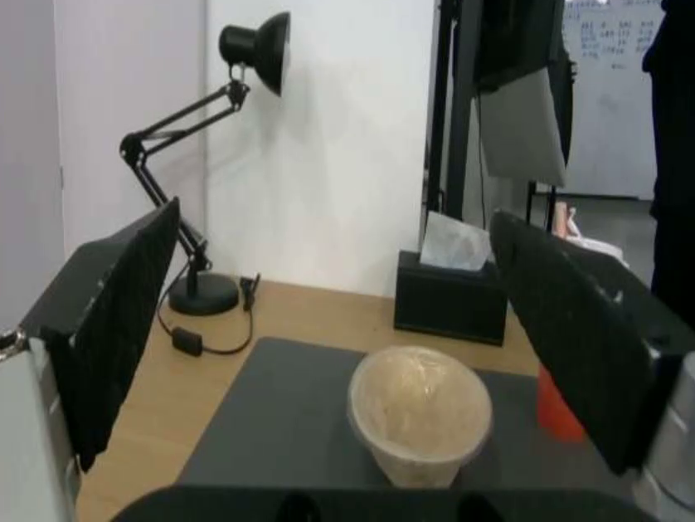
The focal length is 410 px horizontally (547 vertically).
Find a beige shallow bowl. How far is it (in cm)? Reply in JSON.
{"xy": [420, 409], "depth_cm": 50.4}
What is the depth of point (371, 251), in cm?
94.0
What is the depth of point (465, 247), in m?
0.772
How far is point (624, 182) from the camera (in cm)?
248.1
